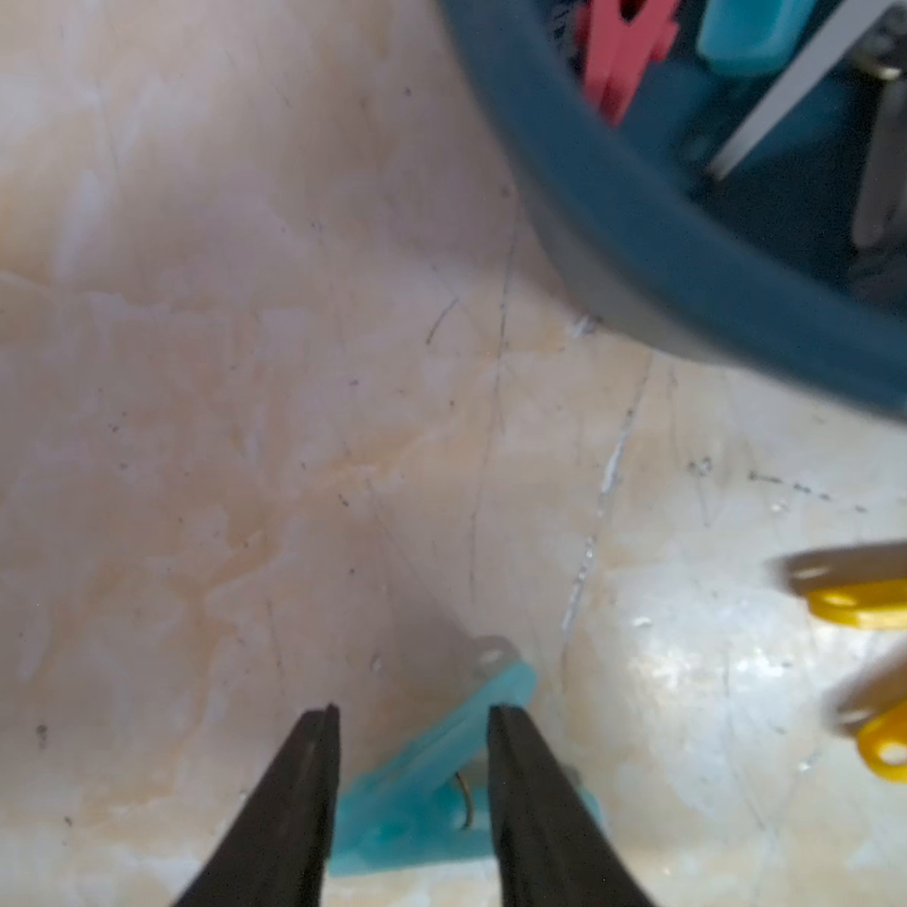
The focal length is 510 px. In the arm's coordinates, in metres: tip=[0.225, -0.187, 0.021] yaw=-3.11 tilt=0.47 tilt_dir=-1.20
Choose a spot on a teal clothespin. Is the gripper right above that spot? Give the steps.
Teal clothespin: at (413, 803)
Spot straight below the gripper: (421, 693)
Gap right in the image ≈ -0.002 m
Gap up in the image ≈ -0.022 m
Image right, in the arm's axes = (cos(yaw), sin(yaw)) = (cos(-3.11), sin(-3.11)) = (-1.000, -0.032)
Image up, in the arm's axes = (-sin(yaw), cos(yaw)) = (0.032, -1.000)
Move = gap right * image right + gap up * image up = -0.002 * (-1.000, -0.032) + (-0.022) * (0.032, -1.000) = (0.001, 0.022) m
Goal = tip + move = (0.225, -0.187) + (0.001, 0.022) = (0.226, -0.165) m
Distance to move = sqrt(0.001^2 + 0.022^2) = 0.022 m
Lined up (within 0.02 m)? 0.022 >= 0.02, so no
